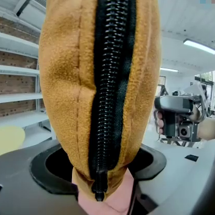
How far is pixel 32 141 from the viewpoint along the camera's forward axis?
104.2 cm

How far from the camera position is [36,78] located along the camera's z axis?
1276 millimetres

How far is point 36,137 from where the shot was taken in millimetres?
1165

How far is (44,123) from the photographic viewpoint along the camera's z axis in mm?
1700

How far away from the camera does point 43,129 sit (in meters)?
1.48

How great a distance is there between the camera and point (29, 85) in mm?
1198
